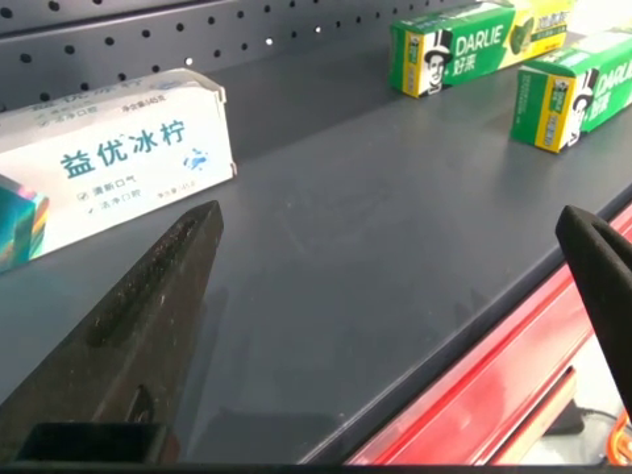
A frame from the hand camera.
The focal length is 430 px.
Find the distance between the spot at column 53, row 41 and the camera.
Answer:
Looks like 29.6 centimetres.
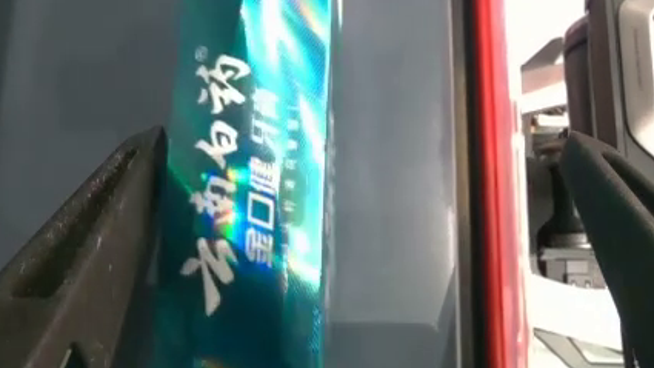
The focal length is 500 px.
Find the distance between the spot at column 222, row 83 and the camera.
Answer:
Looks like 10.3 centimetres.
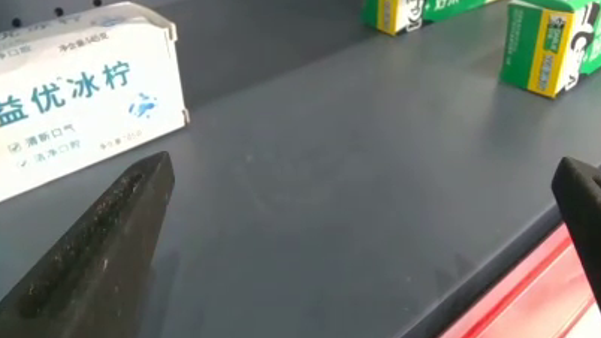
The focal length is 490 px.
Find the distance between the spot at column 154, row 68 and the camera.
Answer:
Looks like 23.2 centimetres.
